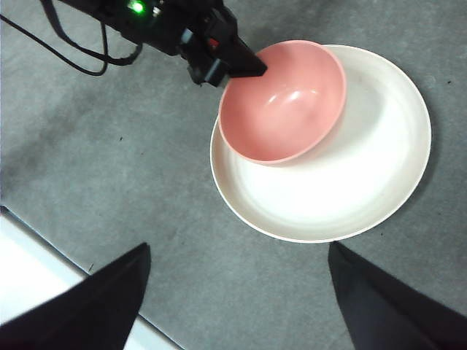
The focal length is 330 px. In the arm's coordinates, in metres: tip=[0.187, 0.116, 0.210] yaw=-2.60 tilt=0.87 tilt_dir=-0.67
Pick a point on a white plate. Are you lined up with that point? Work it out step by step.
White plate: at (334, 192)
Where the gripper would land if lowered straight down: (320, 294)
Gap right in the image ≈ 0.022 m
Gap up in the image ≈ 0.087 m
Image right, in the arm's axes = (cos(yaw), sin(yaw)) = (cos(-2.60), sin(-2.60)) = (-0.857, -0.516)
Image up, in the arm's axes = (-sin(yaw), cos(yaw)) = (0.516, -0.857)
Move = gap right * image right + gap up * image up = 0.022 * (-0.857, -0.516) + 0.087 * (0.516, -0.857) = (0.026, -0.086) m
Goal = tip + move = (0.187, 0.116) + (0.026, -0.086) = (0.213, 0.030) m
Distance to move = sqrt(0.026^2 + (-0.086)^2) = 0.090 m
Lined up (within 0.02 m)? 0.090 >= 0.02, so no
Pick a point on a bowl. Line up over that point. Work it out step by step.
Bowl: at (276, 114)
Where the gripper would land if lowered straight down: (320, 294)
Gap right in the image ≈ -0.025 m
Gap up in the image ≈ 0.172 m
Image right, in the arm's axes = (cos(yaw), sin(yaw)) = (cos(-2.60), sin(-2.60)) = (-0.857, -0.516)
Image up, in the arm's axes = (-sin(yaw), cos(yaw)) = (0.516, -0.857)
Move = gap right * image right + gap up * image up = -0.025 * (-0.857, -0.516) + 0.172 * (0.516, -0.857) = (0.110, -0.135) m
Goal = tip + move = (0.187, 0.116) + (0.110, -0.135) = (0.297, -0.019) m
Distance to move = sqrt(0.110^2 + (-0.135)^2) = 0.174 m
Lined up to begin with (within 0.02 m)? 0.174 >= 0.02, so no
